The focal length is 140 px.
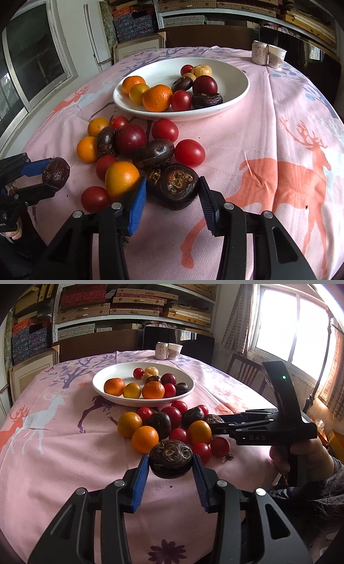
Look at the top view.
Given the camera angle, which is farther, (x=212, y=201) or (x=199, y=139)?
(x=199, y=139)

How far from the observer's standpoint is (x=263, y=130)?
15.9 cm

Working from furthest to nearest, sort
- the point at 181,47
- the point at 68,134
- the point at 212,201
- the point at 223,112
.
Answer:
the point at 181,47, the point at 68,134, the point at 223,112, the point at 212,201

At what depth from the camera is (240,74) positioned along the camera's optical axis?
0.741 feet

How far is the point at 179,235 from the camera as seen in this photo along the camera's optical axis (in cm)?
9.4

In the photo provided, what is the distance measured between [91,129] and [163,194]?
139 millimetres

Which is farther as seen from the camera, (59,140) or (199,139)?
(59,140)

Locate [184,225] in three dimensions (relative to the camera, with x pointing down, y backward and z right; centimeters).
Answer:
(7.2, -10.0, 1.1)

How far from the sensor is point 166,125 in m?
0.157

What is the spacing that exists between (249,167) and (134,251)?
0.138m

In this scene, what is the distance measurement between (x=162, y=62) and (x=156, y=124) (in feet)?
0.810

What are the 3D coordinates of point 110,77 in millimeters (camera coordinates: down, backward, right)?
(-225, -419, -218)

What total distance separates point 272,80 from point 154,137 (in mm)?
352

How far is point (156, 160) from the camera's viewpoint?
12.3cm

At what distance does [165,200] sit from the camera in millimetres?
104

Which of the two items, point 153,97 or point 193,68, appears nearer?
point 153,97

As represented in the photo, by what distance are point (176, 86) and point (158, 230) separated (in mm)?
208

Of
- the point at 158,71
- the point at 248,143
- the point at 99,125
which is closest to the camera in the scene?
the point at 248,143

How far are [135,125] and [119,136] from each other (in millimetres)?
22

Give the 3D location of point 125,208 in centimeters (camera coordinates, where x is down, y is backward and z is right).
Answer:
(4.2, -7.5, -2.9)

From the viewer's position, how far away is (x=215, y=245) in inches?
3.20

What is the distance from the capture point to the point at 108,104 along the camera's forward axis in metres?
0.276

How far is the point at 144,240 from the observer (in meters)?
0.092
